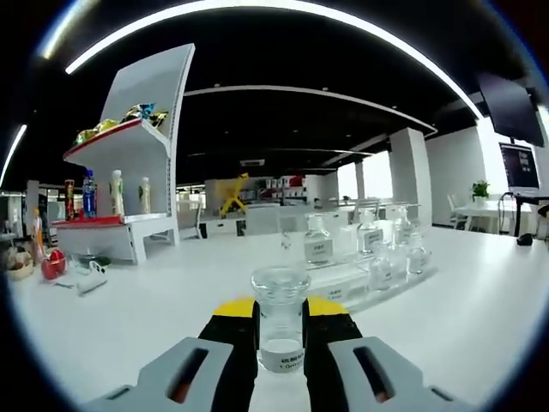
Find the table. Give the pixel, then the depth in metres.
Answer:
(154,300), 0.272 metres

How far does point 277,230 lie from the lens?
114.8 centimetres

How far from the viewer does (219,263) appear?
1.765 feet

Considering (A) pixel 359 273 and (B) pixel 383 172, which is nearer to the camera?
(A) pixel 359 273

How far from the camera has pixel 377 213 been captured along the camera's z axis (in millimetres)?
2607

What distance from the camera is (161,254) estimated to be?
2.039 ft

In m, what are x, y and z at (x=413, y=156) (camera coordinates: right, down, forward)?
(3.170, -1.244, 3.294)

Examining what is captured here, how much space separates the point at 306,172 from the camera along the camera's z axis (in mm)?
5667

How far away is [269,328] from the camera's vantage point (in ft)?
0.30

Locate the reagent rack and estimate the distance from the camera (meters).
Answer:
(356, 279), 0.262 meters

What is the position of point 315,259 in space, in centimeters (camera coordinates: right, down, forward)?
(5.8, 8.4, 28.9)

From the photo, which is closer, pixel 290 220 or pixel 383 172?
pixel 290 220

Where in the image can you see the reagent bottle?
(280,319)

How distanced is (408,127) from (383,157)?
1357mm

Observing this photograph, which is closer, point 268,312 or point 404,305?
point 268,312

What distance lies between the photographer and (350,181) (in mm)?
5277

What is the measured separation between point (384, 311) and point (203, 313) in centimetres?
30.3

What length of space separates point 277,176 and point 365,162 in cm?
291.6

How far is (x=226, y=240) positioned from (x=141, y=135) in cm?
68.0

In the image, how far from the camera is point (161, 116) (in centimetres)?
72.3
